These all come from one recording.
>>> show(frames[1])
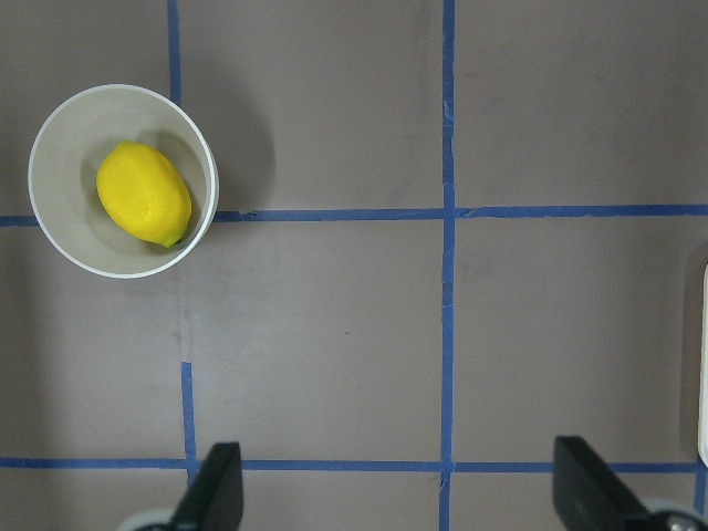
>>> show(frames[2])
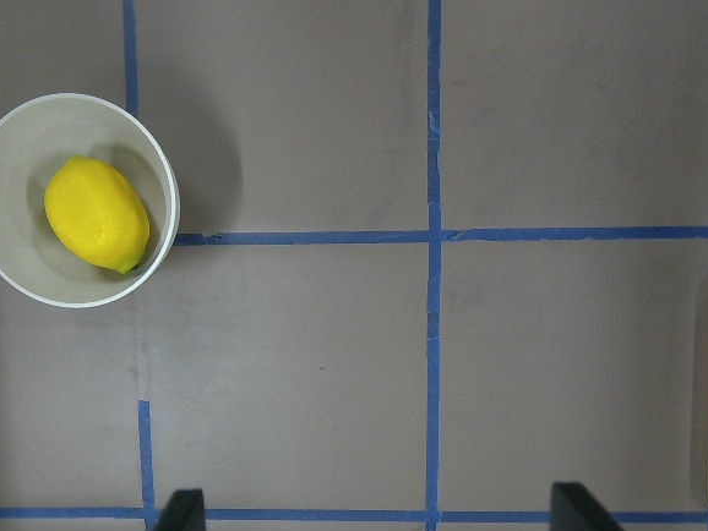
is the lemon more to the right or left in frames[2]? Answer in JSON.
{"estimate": "left"}
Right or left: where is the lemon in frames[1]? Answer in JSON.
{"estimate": "left"}
